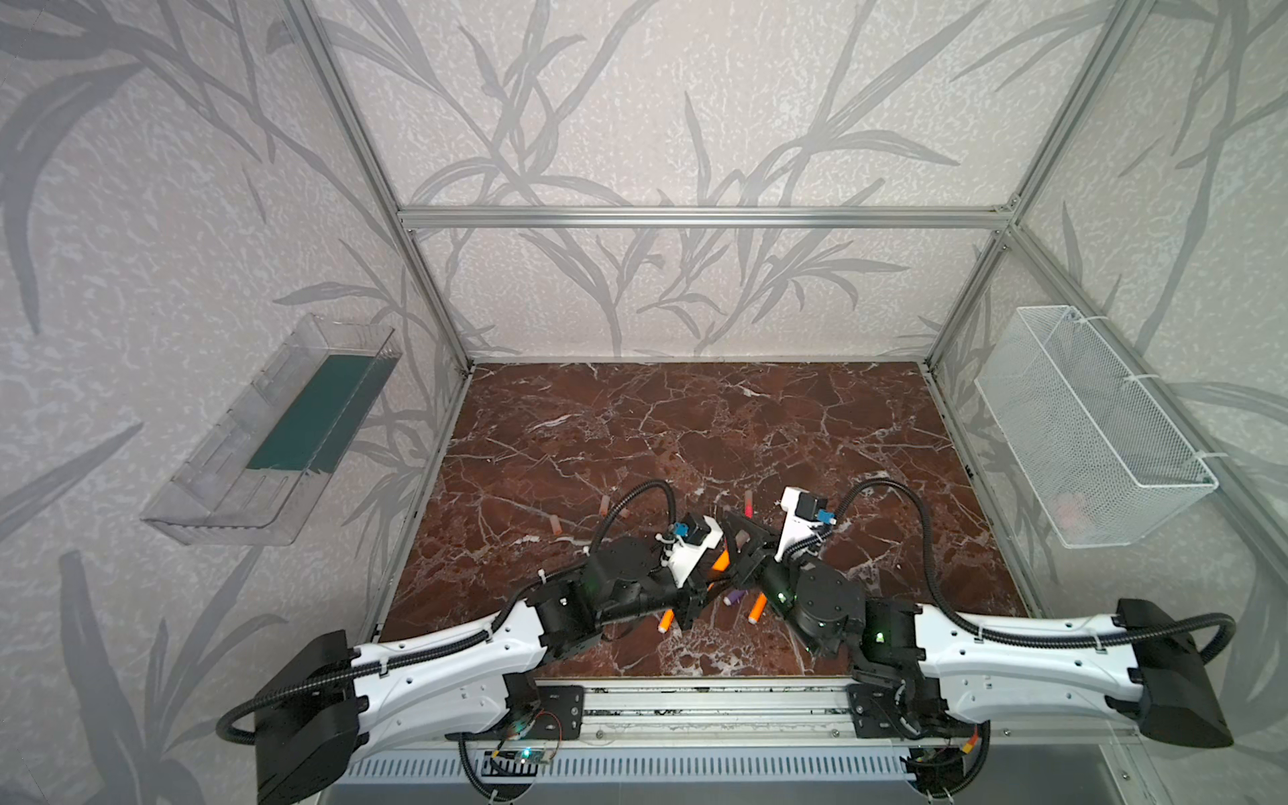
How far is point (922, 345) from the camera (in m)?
1.255
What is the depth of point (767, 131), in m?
0.867
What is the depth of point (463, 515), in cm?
96.7
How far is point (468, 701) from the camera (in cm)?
59.0
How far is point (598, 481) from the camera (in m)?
1.018
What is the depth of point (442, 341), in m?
1.162
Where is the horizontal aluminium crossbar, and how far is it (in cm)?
(404, 216), 95.4 cm
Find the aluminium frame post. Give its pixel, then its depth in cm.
(347, 104), 80.0 cm
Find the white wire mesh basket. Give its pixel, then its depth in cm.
(1085, 473), 79.3 cm
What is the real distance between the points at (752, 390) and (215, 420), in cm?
94.6
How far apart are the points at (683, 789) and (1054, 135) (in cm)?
120.3
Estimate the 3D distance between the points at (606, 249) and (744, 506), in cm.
60.6
